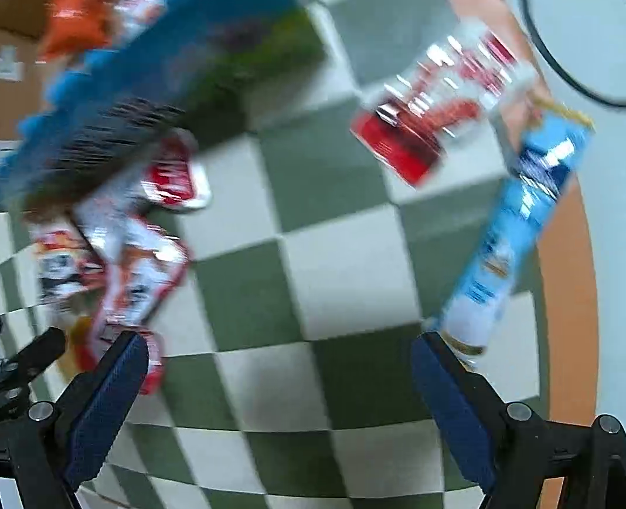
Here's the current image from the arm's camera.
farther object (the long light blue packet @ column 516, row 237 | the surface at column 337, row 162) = The surface at column 337, row 162
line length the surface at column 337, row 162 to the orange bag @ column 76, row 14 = 296mm
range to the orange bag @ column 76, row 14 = 236mm
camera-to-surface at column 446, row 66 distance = 201mm
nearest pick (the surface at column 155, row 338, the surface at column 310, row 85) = The surface at column 310, row 85
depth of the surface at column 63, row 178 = 258mm
